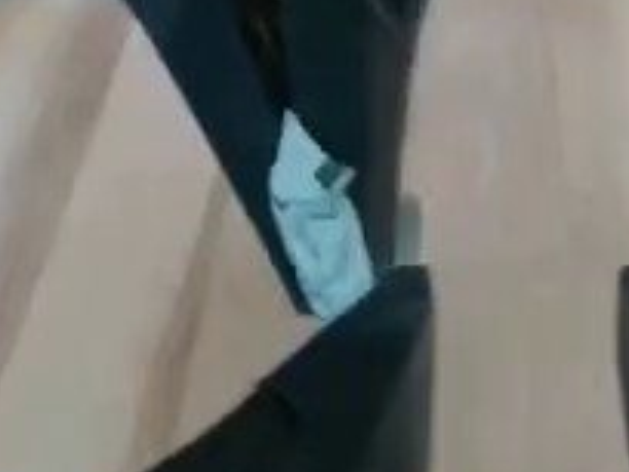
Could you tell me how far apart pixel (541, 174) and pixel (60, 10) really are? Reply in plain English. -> As the crow flies, pixel (541, 174) to pixel (60, 10) is 186mm.
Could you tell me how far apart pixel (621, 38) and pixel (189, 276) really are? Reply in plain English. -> As the crow flies, pixel (621, 38) to pixel (189, 276) is 147mm.
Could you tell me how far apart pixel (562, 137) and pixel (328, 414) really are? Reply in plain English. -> As the crow flies, pixel (562, 137) to pixel (328, 414) is 215mm.
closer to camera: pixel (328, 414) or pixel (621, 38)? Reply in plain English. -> Of pixel (328, 414) and pixel (621, 38), the one in front from the camera's view is pixel (328, 414).
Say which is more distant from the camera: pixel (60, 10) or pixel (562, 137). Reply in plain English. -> Comparing how far pixel (60, 10) and pixel (562, 137) are from the camera, the farther is pixel (60, 10).
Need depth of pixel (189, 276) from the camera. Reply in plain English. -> The range from the camera to pixel (189, 276) is 266mm.
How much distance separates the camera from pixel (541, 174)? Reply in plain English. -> From where the picture was taken, pixel (541, 174) is about 265mm away.
